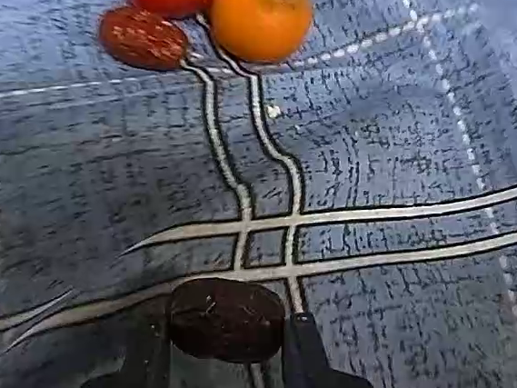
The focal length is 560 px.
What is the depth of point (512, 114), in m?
0.17
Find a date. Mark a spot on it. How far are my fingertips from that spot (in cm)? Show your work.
Where the fingertips would meet: at (225, 329), depth ≈ 13.1 cm
Date: at (134, 37), depth ≈ 16.6 cm
Forward = object depth - fingertip depth = 16.6 - 13.1 = 3.5 cm
Right of the fingertips ≈ -2.8 cm
Down from the fingertips ≈ -8.0 cm
Distance = sqrt(forward^2 + right^2 + down^2) = sqrt(3.5^2 + (-2.8)^2 + (-8.0)^2) = 9.2 cm
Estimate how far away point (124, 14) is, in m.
0.17
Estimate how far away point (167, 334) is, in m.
0.11
